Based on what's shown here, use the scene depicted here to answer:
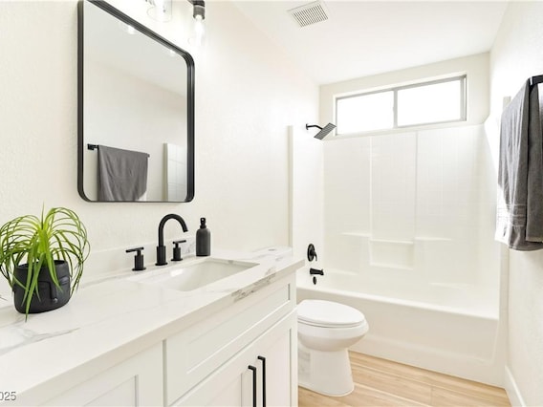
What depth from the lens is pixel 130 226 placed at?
133cm

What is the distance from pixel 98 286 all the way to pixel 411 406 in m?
1.86

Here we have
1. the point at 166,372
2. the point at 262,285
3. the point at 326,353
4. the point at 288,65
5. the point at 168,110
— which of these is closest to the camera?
the point at 166,372

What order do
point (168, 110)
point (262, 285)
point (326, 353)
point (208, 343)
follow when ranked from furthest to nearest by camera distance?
point (326, 353) > point (168, 110) > point (262, 285) > point (208, 343)

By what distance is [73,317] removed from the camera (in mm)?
748

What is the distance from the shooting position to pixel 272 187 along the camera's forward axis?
243 centimetres

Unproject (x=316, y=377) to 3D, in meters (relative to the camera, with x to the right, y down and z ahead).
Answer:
(0.29, 1.13, 1.99)

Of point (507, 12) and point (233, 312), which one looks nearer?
point (233, 312)

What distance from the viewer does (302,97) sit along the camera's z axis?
302 centimetres

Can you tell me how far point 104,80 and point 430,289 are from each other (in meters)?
2.99

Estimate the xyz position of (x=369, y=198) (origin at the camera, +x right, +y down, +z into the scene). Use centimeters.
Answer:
(100, -5, 316)

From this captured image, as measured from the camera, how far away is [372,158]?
10.3 ft

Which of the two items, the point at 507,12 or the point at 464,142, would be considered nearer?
the point at 507,12

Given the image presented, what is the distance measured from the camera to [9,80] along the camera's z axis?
0.94 m

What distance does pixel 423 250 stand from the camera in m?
2.90

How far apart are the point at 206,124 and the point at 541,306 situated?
1.88 m

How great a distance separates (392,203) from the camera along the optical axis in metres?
3.04

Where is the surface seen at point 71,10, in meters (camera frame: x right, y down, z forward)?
(-0.73, -0.71, 1.11)

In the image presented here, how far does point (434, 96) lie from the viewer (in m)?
3.04

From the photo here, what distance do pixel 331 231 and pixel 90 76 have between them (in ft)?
8.80

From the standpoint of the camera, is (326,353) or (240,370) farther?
(326,353)

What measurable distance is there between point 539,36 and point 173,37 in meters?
1.74

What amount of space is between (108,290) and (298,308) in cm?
144
